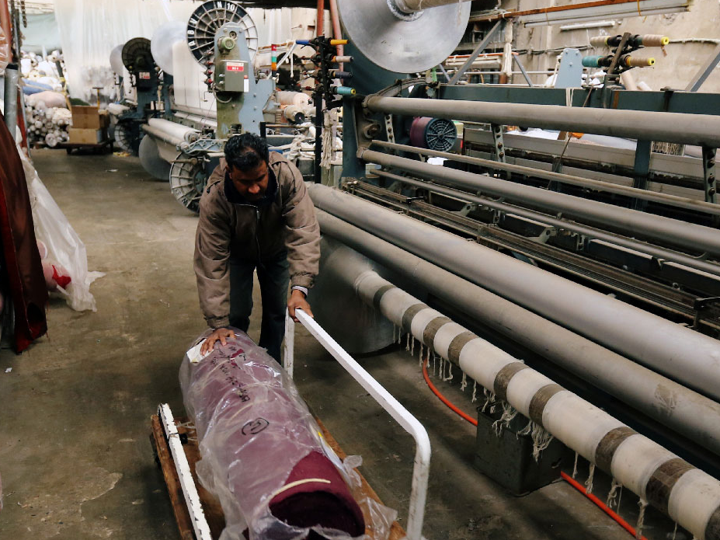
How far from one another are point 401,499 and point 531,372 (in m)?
0.74

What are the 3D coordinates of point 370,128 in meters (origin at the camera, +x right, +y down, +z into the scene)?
(0.06, -0.75, 3.39)

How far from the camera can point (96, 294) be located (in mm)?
4156

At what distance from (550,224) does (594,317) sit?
2.15 feet

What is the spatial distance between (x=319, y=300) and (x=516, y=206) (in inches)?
48.2

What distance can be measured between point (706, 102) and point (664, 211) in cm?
40

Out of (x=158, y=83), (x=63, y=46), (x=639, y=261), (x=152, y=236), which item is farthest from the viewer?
(x=63, y=46)

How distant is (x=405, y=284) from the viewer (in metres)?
2.82

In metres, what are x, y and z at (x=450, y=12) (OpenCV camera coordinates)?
(0.45, -1.28, 3.17)

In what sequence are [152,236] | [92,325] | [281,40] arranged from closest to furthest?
1. [92,325]
2. [152,236]
3. [281,40]

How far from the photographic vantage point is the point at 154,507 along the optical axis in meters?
2.15

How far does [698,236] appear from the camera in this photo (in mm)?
1628

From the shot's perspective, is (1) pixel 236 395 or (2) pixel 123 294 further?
(2) pixel 123 294

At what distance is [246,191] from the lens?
218 cm

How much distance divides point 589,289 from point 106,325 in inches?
113

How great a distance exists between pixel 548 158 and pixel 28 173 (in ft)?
9.86

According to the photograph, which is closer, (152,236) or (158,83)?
(152,236)

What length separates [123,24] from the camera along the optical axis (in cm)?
1150

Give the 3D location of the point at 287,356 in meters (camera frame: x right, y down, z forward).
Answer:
(-0.25, 0.30, 2.14)

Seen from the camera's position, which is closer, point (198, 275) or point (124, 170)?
point (198, 275)

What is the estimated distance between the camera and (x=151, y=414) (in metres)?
2.75

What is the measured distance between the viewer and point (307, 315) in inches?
78.8

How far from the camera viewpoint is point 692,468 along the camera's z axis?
1.39m
